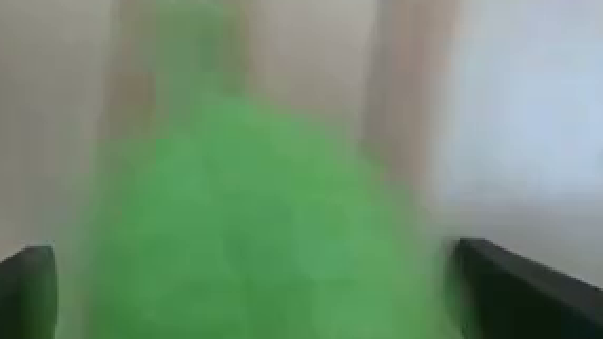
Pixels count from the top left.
Prompt: How far apart, point to point, are the spot at (157, 167) and the spot at (547, 247) in meters? Just the number.
Response: 0.063

Prompt: Estimate depth: the spot at (469, 173). (Unit: meters) Just the number.
Response: 0.115

Prompt: The spot at (582, 194) — depth in meters? Just the number.
Response: 0.115

Prompt: Please verify whether the lens is less than 0.2 m from the spot at (547, 247). Yes or no?
Response: yes

Prompt: How far would I have to move to get from the spot at (469, 173) to the spot at (43, 36) in a straight line in meters? Just the number.
Response: 0.074

Prompt: please estimate depth for the spot at (157, 167)
(Unit: meters) Just the number.
Response: 0.109

